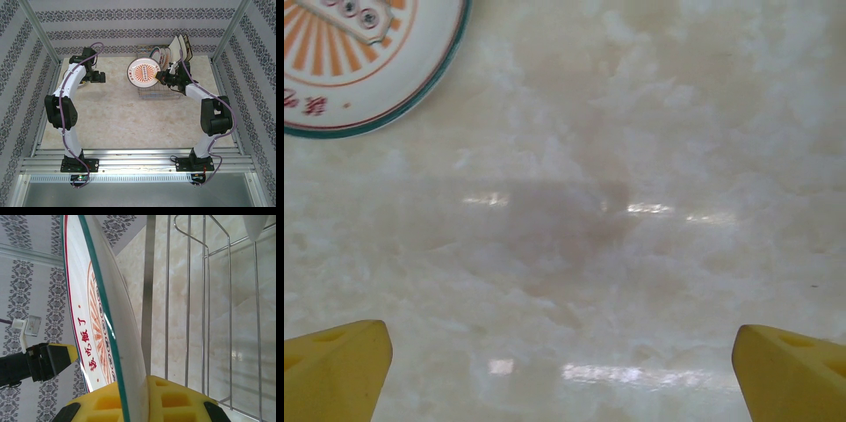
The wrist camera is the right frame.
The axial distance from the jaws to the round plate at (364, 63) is 178mm.
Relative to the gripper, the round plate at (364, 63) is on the left.
